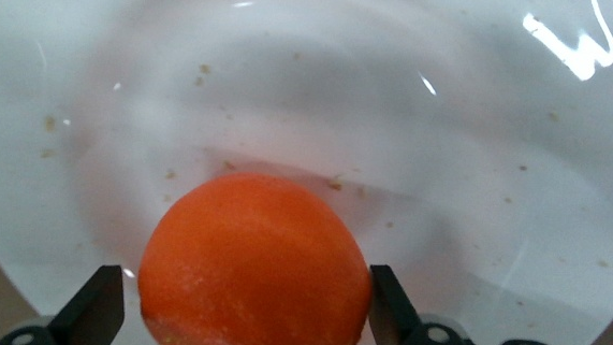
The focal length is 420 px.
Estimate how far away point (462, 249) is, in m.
0.164
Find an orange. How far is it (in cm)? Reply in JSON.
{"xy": [253, 275], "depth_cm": 12.1}
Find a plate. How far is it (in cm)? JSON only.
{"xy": [375, 30], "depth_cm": 13.5}
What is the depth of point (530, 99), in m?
0.138
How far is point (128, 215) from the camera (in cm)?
17.9
